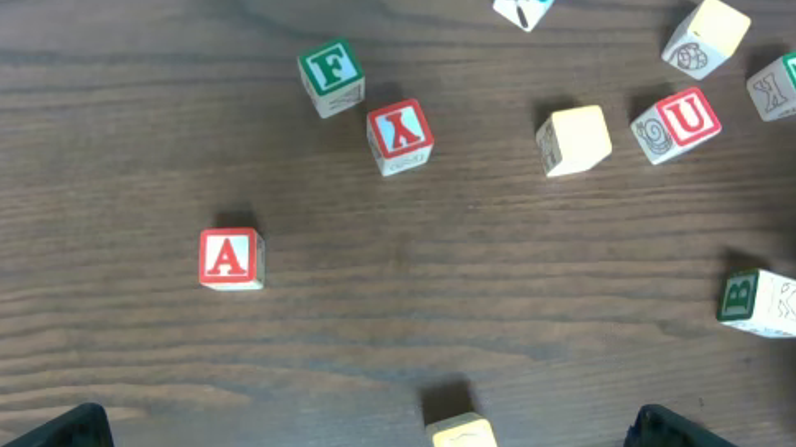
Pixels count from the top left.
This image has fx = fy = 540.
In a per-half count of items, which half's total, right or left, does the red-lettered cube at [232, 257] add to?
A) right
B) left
B
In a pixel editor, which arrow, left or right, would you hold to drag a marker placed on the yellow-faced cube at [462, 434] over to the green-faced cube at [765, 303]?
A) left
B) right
B
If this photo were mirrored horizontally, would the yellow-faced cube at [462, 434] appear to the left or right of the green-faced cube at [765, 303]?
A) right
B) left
A
